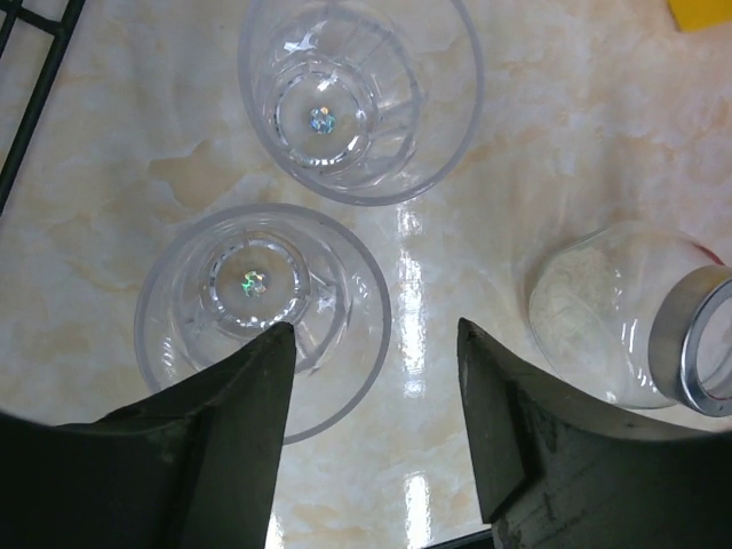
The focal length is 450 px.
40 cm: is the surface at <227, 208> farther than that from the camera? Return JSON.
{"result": false}
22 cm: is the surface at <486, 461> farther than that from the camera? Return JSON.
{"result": false}
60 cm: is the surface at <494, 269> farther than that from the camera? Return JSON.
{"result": false}
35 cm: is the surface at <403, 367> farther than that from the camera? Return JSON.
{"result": false}
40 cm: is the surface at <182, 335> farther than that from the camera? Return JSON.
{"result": false}
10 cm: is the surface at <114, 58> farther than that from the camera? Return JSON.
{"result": true}
